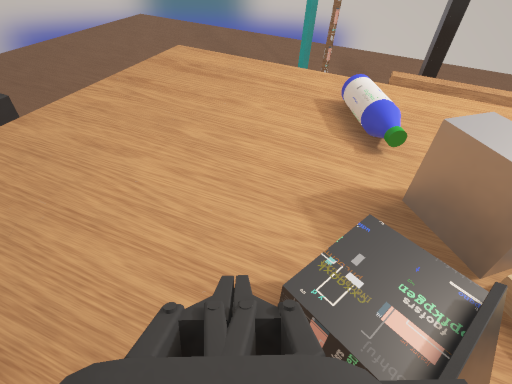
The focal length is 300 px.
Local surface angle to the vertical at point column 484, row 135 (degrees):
90
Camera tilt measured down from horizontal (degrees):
42
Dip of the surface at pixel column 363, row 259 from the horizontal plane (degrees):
0
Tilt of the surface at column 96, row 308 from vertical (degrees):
90
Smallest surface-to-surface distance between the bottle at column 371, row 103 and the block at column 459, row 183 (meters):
0.09
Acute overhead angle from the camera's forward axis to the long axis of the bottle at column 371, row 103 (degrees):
8
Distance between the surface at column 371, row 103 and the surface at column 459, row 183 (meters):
0.23
